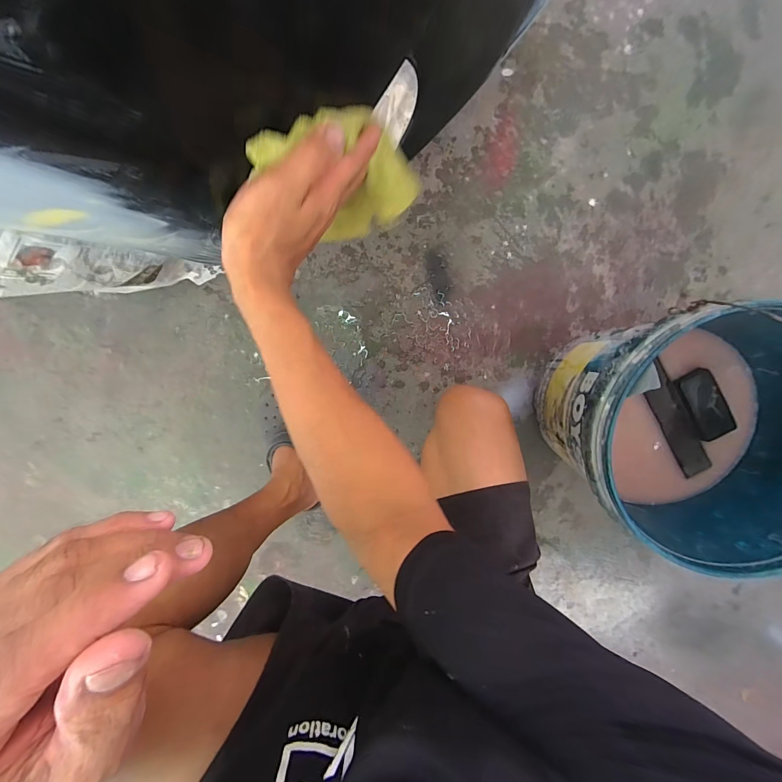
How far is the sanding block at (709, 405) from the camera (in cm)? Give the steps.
Edge pixels: (691, 371), (721, 437)
Actual size: about 10.6 cm
Size in pixels = sqrt((721 - 691)^2 + (437 - 371)^2) = 72 px
Focal length: about 360 px
Depth = focal length * actual size / size in pixels = 360 * 10.6 / 72 = 53.0 cm
